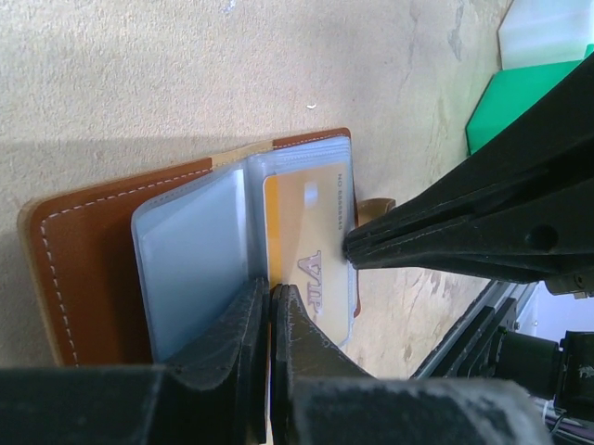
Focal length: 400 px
- Who is nearer to the camera, the spot at pixel (45, 28) or the spot at pixel (122, 410)?
= spot at pixel (122, 410)
- The spot at pixel (183, 208) or the spot at pixel (364, 330): which one is farther away from the camera?
= spot at pixel (364, 330)
- How far off is the spot at pixel (235, 329) from whoever took this picture in mm? Number only.
= 94
